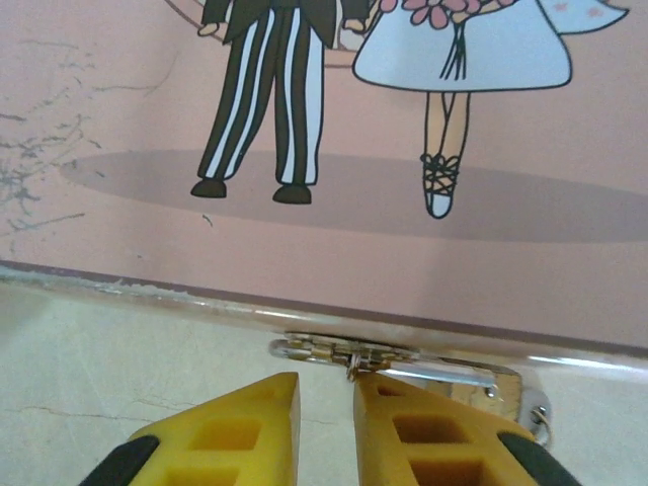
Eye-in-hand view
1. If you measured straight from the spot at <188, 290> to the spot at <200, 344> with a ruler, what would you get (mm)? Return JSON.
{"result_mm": 94}
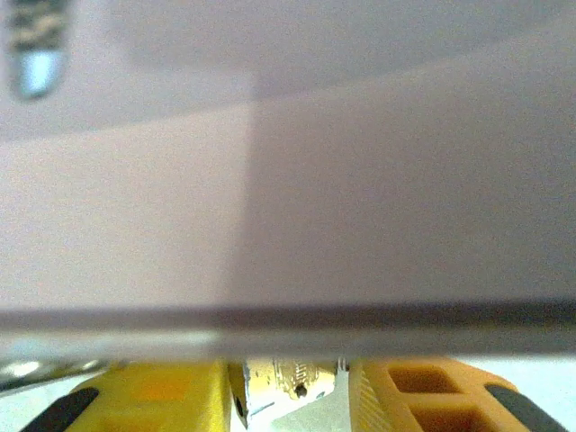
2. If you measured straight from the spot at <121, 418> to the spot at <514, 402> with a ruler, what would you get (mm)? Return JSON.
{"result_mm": 65}
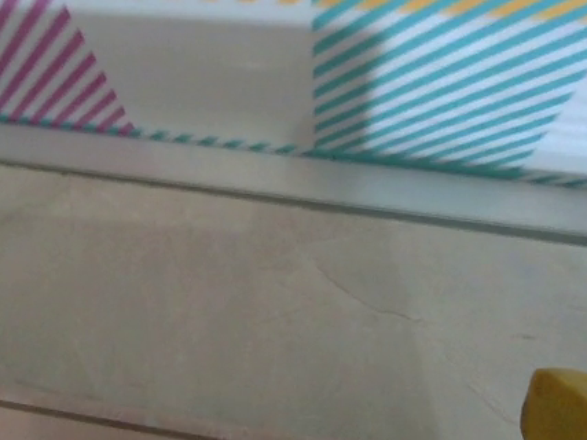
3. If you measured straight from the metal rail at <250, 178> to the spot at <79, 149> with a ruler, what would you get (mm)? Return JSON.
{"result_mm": 85}
